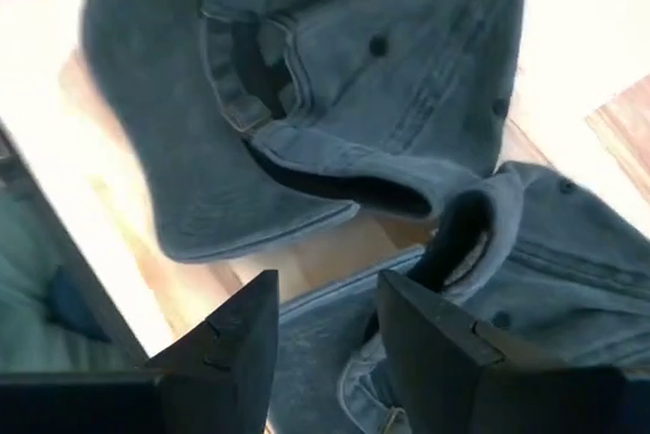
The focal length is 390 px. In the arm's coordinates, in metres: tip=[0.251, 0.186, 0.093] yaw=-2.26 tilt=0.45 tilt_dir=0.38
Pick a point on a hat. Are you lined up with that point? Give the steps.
Hat: pixel (303, 109)
Spot straight below the gripper: (395, 224)
Error right in the picture: about -0.045 m
Error up in the picture: about 0.058 m
Picture right, in the arm's axes = (cos(yaw), sin(yaw)) = (cos(-2.26), sin(-2.26)) = (-0.636, -0.772)
Picture up, in the arm's axes = (-sin(yaw), cos(yaw)) = (0.772, -0.636)
Move = error right * picture right + error up * picture up = -0.045 * (-0.636, -0.772) + 0.058 * (0.772, -0.636) = (0.073, -0.002) m
Goal = tip + move = (0.251, 0.186) + (0.073, -0.002) = (0.324, 0.184) m
Distance to move = sqrt(0.073^2 + (-0.002)^2) = 0.073 m
Lined up (within 0.02 m)? 0.073 >= 0.02, so no
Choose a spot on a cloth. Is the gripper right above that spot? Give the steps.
Cloth: pixel (566, 281)
Spot straight below the gripper: (395, 224)
Error right in the picture: about 0.077 m
Error up in the picture: about -0.020 m
Picture right, in the arm's axes = (cos(yaw), sin(yaw)) = (cos(-2.26), sin(-2.26)) = (-0.636, -0.772)
Picture up, in the arm's axes = (-sin(yaw), cos(yaw)) = (0.772, -0.636)
Move = error right * picture right + error up * picture up = 0.077 * (-0.636, -0.772) + (-0.020) * (0.772, -0.636) = (-0.064, -0.047) m
Goal = tip + move = (0.251, 0.186) + (-0.064, -0.047) = (0.187, 0.139) m
Distance to move = sqrt((-0.064)^2 + (-0.047)^2) = 0.079 m
Lined up (within 0.02 m)? 0.079 >= 0.02, so no
